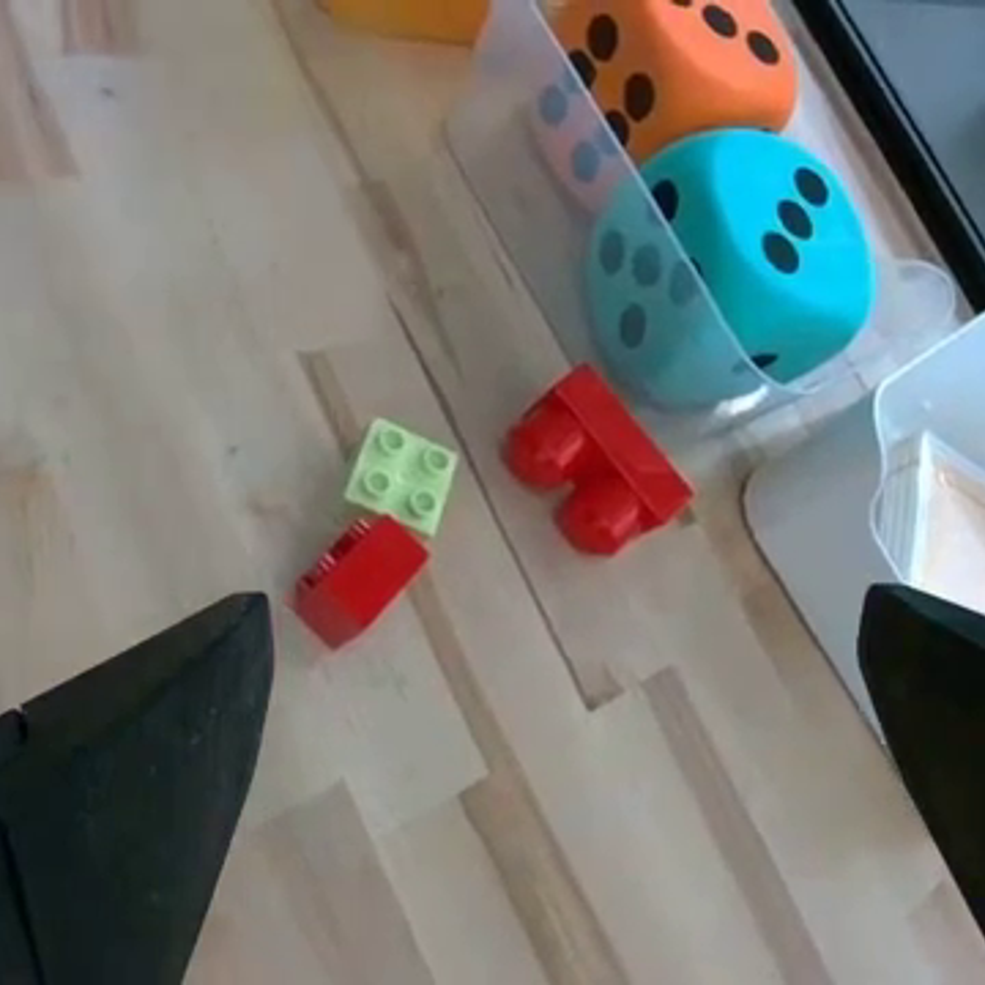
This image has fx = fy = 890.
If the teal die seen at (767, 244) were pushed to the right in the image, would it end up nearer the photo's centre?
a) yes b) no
b
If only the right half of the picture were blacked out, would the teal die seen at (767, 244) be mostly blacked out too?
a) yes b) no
a
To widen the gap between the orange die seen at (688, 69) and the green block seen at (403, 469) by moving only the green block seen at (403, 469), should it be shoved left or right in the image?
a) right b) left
b
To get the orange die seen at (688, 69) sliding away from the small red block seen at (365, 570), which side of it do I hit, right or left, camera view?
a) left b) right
a
